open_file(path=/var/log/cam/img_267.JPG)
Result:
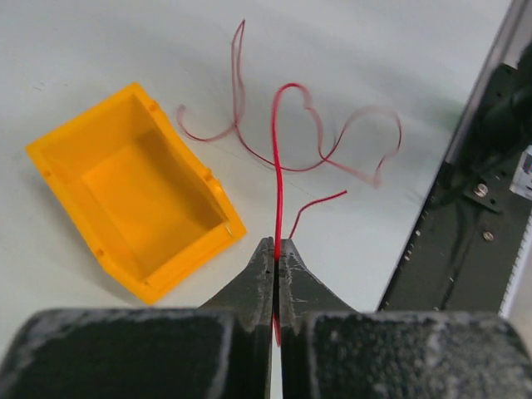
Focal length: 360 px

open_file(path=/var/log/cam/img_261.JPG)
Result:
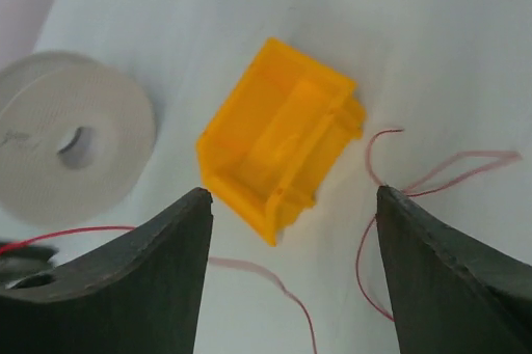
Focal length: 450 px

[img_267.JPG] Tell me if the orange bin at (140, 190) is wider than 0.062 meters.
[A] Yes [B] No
[A] Yes
